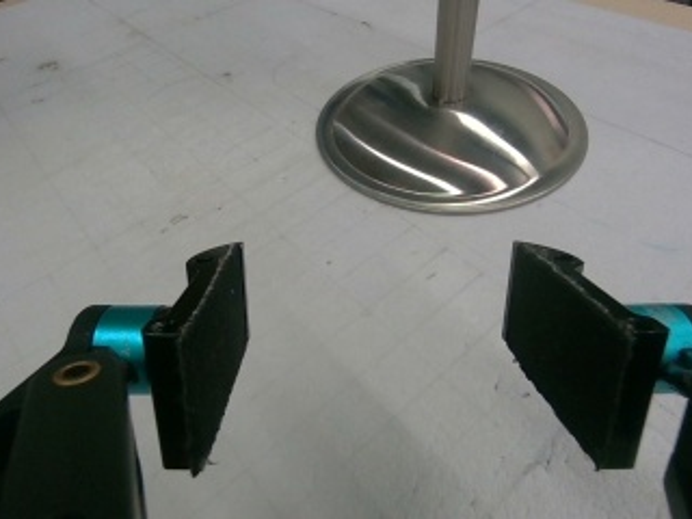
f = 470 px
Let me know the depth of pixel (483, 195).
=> It's roughly 222 millimeters from the lens.
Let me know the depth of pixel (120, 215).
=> It's roughly 239 millimeters from the lens.
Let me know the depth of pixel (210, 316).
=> It's roughly 81 millimeters from the lens.
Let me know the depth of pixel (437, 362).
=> It's roughly 172 millimeters from the lens.
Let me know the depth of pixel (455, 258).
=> It's roughly 204 millimeters from the lens.
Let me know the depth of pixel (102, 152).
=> It's roughly 277 millimeters from the lens.
